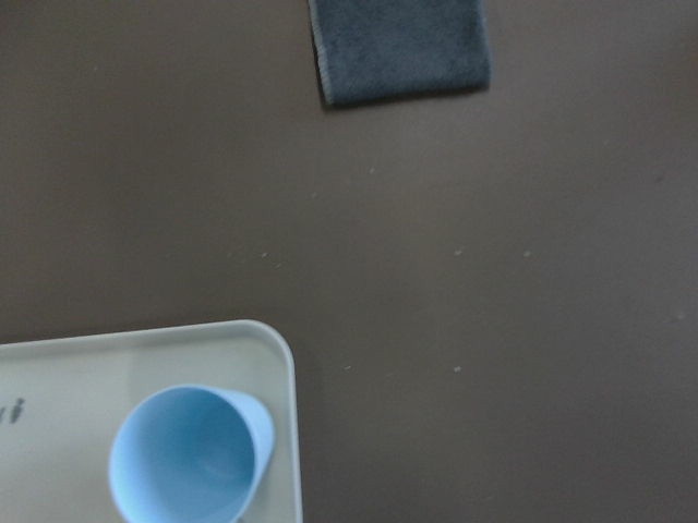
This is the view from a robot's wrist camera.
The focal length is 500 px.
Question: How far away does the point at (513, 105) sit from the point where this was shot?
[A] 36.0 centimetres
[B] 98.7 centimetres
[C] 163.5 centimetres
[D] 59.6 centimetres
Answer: A

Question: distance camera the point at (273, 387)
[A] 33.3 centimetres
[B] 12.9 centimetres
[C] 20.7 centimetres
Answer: A

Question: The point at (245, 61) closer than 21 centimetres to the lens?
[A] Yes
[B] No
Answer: B

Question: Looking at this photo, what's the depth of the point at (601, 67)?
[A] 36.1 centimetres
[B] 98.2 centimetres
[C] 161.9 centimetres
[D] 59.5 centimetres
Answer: A

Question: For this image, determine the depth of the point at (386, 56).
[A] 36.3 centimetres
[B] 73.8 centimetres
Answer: A

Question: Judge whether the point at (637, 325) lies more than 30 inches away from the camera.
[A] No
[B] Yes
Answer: A

